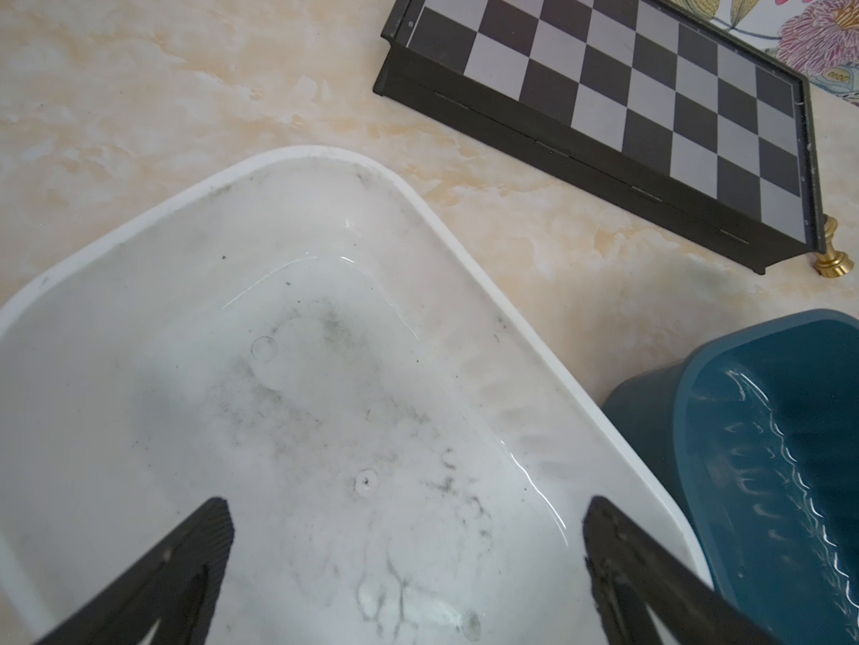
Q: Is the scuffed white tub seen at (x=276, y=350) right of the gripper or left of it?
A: left
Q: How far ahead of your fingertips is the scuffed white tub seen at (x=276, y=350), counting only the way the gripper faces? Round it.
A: 9 cm
